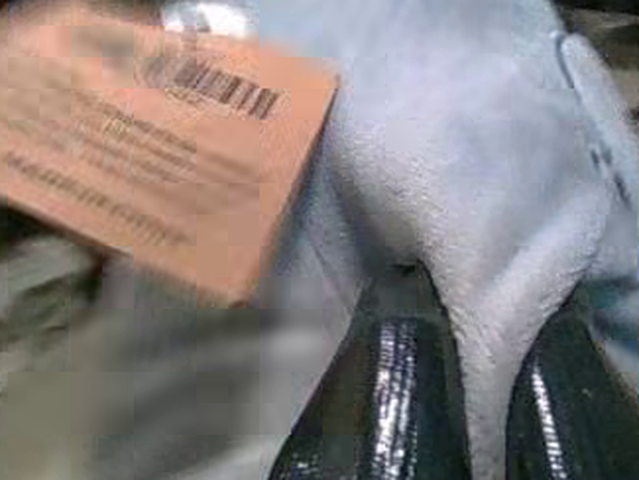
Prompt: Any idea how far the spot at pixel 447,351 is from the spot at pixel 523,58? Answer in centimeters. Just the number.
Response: 6.6

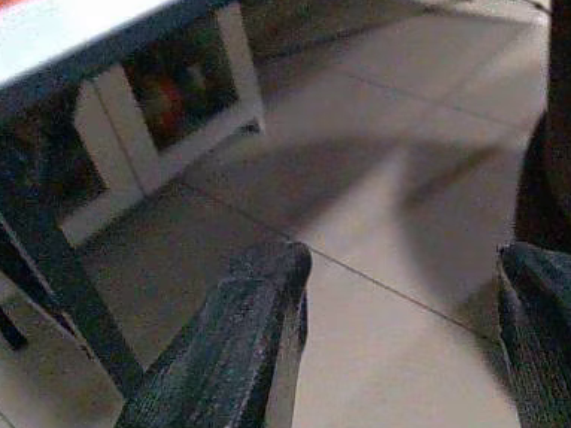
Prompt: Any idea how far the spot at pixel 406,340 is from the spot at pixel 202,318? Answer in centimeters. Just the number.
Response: 89.0

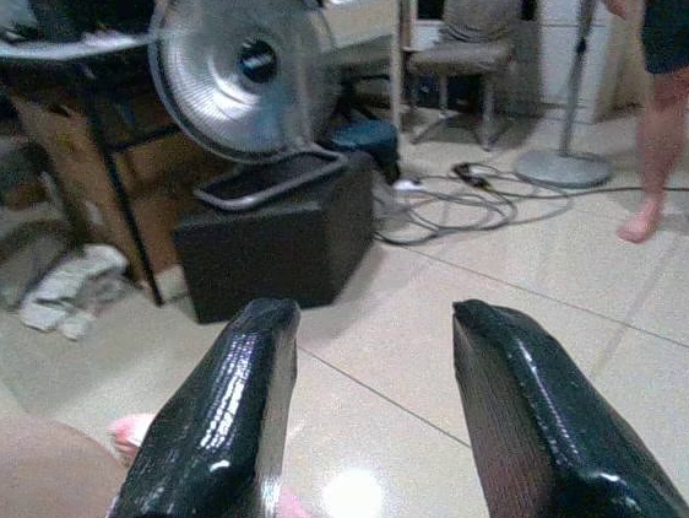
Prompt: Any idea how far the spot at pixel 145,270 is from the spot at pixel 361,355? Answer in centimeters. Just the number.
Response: 60.0

